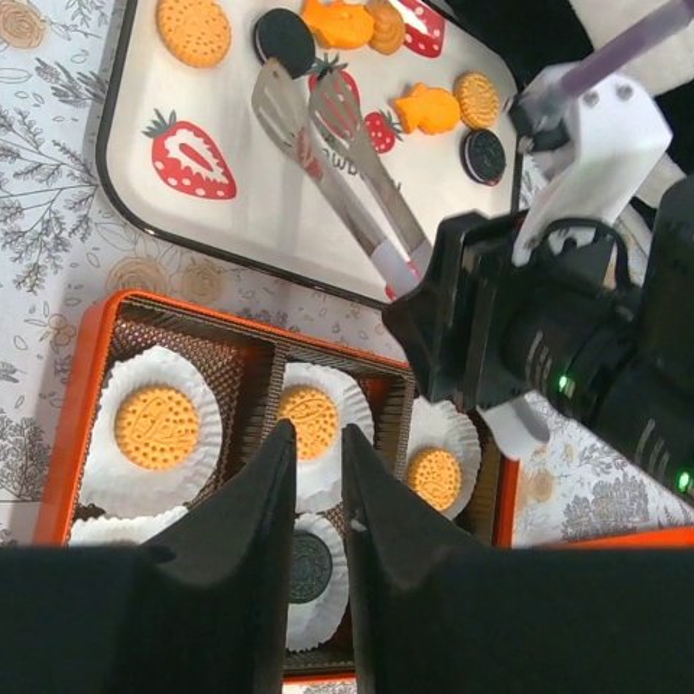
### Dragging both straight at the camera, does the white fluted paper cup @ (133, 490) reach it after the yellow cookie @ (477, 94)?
no

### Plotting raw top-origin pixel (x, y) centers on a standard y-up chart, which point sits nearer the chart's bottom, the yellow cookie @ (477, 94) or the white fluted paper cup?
the yellow cookie

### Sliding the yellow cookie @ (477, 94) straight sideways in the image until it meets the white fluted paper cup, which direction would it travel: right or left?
left

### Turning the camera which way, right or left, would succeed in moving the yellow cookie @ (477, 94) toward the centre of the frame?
right

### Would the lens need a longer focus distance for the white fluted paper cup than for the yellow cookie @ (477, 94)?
no

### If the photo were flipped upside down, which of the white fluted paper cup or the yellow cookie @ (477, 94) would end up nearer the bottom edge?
the yellow cookie

